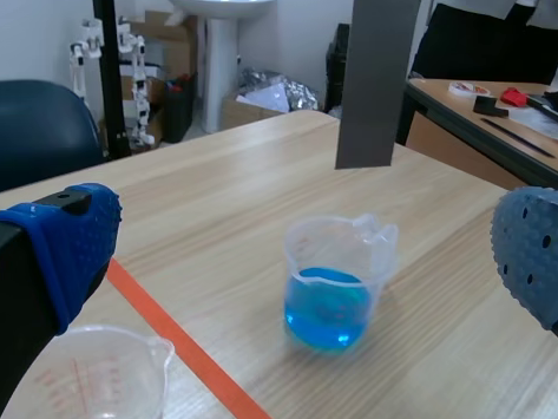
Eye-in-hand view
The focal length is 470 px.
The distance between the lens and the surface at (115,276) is 45.6 cm.
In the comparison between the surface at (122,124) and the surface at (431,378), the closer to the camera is the surface at (431,378).
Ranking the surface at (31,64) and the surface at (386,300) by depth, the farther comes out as the surface at (31,64).
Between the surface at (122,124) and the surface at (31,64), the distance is 64.1 cm.
